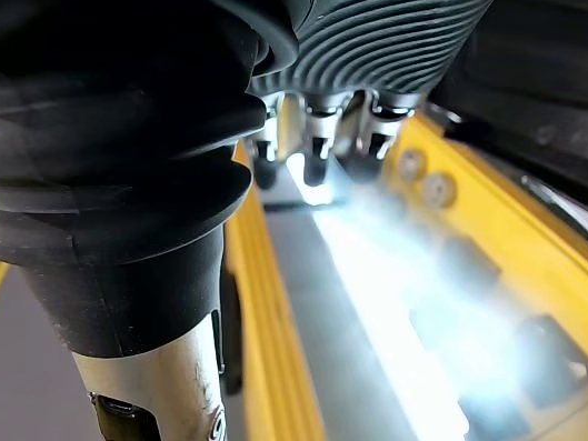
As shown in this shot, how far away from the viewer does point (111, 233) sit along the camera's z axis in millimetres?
57

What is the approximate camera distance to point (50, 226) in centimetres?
5.7

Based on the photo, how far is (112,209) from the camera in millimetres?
58

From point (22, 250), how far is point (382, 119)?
15.6 centimetres

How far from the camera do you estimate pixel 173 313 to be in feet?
0.25

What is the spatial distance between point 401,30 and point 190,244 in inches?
3.20

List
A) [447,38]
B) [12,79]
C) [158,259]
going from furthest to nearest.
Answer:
1. [447,38]
2. [158,259]
3. [12,79]

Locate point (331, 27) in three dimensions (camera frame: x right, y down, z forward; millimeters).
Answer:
(9, -49, 87)

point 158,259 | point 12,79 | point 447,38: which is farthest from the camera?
point 447,38

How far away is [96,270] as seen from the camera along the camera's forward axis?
0.06 m

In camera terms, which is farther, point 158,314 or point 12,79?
point 158,314

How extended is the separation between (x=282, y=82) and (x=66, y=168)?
7.2 centimetres

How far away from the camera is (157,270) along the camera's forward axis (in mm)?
68

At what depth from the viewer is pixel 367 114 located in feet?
0.57

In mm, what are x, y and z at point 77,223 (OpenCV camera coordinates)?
(-39, 1, 57)

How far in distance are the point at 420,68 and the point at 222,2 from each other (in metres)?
0.08

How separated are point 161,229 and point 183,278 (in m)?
0.02

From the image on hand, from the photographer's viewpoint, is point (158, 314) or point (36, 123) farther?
point (158, 314)

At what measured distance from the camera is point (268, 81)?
0.10 m

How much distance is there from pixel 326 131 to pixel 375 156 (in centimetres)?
2.9

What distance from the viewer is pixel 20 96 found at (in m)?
0.05

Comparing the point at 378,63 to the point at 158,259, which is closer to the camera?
the point at 158,259

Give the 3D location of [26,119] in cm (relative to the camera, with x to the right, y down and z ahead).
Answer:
(-4.2, -1.6, 5.0)
